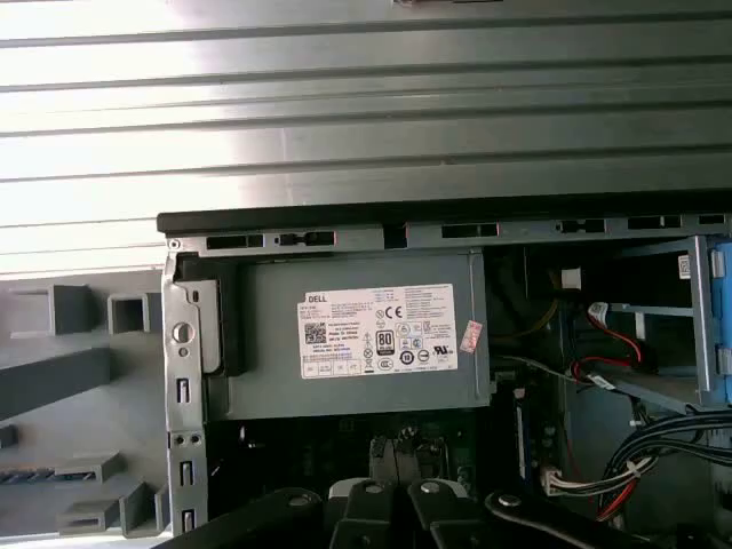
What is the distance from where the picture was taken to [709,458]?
0.919 feet

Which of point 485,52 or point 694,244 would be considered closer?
point 694,244

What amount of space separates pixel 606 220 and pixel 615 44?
270mm

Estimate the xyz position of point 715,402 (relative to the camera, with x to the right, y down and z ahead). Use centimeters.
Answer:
(17.4, 6.0, 22.2)

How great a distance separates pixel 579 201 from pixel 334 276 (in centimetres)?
12.3

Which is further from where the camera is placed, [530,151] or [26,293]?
[530,151]

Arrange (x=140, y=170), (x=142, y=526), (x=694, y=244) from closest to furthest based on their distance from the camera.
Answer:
(x=694, y=244), (x=142, y=526), (x=140, y=170)

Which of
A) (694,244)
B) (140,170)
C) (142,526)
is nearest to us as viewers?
(694,244)

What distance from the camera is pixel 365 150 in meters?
0.39

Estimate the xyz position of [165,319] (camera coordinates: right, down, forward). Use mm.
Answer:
(-92, 18, 209)

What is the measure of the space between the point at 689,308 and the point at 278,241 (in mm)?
215

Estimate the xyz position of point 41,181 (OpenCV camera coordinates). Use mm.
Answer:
(-274, -84, 380)

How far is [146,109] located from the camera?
383 millimetres

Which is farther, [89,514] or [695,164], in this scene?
[695,164]

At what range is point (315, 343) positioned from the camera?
0.22 meters

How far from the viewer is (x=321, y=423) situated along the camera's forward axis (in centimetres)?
36.1

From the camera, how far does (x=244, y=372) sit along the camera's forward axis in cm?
22.1

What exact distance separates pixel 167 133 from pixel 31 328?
19.4cm

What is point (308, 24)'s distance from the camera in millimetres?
388

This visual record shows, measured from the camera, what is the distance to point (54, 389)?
0.30 m

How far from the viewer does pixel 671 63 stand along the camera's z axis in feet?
1.29

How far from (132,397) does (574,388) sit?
364mm

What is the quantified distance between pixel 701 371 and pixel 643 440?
0.384ft
